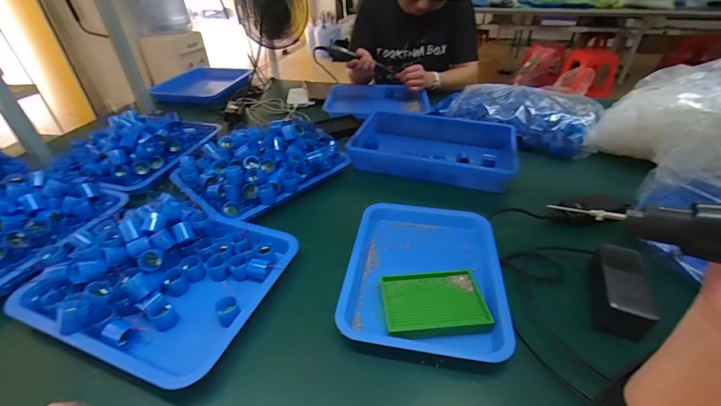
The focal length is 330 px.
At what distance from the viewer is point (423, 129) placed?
95.6cm

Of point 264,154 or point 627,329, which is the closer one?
point 627,329

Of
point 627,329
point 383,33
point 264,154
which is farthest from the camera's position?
point 383,33

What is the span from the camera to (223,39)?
229.1cm

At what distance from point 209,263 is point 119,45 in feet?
2.822

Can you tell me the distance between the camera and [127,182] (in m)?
0.690

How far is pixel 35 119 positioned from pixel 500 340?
2686mm

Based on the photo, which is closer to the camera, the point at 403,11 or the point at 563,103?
the point at 563,103

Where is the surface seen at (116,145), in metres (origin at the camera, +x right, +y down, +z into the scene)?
(-0.548, -0.128, 0.734)

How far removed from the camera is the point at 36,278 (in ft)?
1.516

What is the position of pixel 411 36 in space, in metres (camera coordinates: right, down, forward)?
(0.192, -0.627, 1.236)

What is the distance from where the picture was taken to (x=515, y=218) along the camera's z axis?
60.0 cm

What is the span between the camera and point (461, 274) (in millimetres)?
494

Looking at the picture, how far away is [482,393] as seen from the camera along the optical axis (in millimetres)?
418

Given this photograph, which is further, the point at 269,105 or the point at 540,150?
the point at 269,105

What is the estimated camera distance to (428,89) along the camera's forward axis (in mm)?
1199

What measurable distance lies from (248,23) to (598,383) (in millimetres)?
1623

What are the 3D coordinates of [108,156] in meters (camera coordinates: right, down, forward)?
(-0.538, -0.100, 0.700)

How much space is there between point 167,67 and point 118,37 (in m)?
1.395

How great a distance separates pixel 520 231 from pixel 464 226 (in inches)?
3.80

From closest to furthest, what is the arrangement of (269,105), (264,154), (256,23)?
(264,154)
(269,105)
(256,23)

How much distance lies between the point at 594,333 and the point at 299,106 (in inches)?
39.05

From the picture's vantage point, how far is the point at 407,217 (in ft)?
2.042
